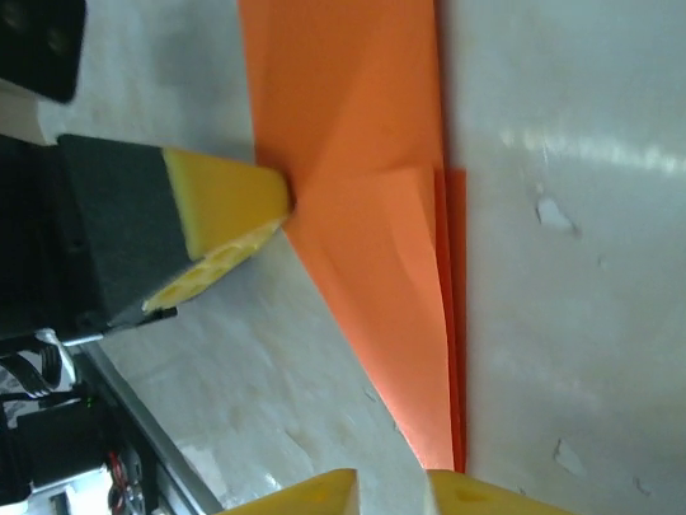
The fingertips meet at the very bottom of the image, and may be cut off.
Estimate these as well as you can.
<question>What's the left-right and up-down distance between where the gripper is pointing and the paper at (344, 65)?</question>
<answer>0.013 m to the left / 0.072 m up</answer>
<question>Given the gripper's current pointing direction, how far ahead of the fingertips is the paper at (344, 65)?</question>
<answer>~0.090 m</answer>
